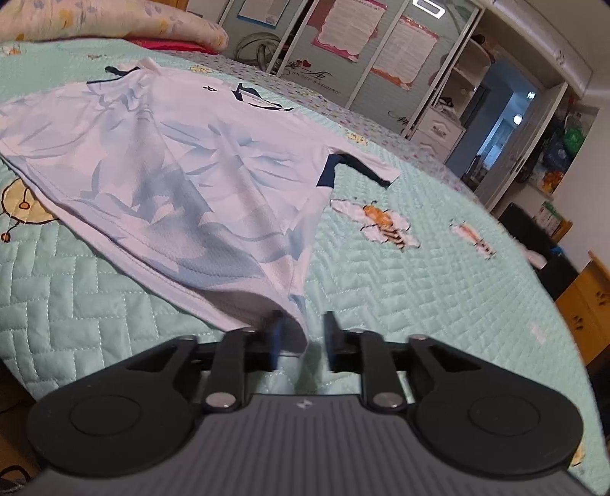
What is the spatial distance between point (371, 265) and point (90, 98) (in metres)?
0.46

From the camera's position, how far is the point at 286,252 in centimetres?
21.3

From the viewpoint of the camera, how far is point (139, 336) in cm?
11.6

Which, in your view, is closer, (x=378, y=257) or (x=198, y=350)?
(x=198, y=350)

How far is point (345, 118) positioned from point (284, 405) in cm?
120.2

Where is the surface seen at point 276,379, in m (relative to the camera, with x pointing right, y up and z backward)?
(-0.015, -0.065, -0.134)

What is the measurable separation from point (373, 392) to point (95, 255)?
0.16 m

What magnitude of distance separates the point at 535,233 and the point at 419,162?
1192mm

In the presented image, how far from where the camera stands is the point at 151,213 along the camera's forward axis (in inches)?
7.14

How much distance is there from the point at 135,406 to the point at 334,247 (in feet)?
0.73

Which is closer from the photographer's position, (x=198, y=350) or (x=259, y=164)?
(x=198, y=350)

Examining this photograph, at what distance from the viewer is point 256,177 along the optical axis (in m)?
0.30

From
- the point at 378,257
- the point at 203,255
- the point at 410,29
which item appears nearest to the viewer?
the point at 203,255

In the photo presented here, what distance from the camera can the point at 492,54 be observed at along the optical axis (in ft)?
5.96

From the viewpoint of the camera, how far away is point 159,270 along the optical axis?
0.485ft

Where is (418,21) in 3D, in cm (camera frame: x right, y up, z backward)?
(96.6, 197.4, -171.6)

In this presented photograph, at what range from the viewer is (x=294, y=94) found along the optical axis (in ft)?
3.48

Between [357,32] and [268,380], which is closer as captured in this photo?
[268,380]

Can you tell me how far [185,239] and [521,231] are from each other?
6.524ft

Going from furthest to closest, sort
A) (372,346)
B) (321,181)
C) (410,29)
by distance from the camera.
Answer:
(410,29)
(321,181)
(372,346)

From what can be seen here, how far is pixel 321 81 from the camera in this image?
7.176 ft

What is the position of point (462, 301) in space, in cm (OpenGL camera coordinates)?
(18.4, -5.9, -29.7)

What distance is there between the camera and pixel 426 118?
2.15m
